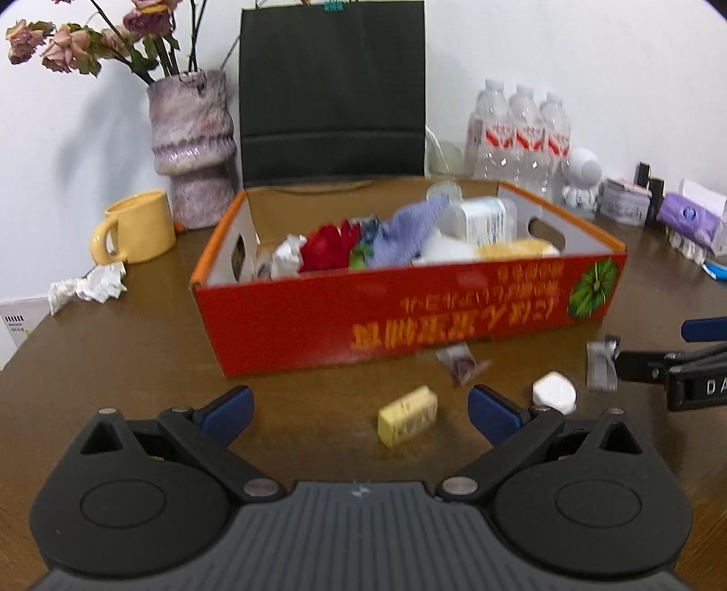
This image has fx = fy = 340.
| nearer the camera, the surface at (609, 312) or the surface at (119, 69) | The surface at (609, 312). |
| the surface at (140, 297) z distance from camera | 30.3 centimeters. |
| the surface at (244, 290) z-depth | 17.2 centimeters. |
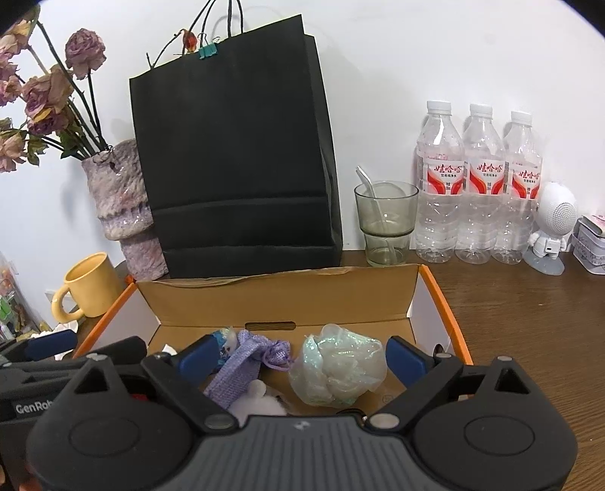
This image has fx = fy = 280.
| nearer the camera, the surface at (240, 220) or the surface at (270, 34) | The surface at (270, 34). |
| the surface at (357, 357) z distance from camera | 18.5 centimeters. |
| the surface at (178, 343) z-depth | 30.4 centimeters. |
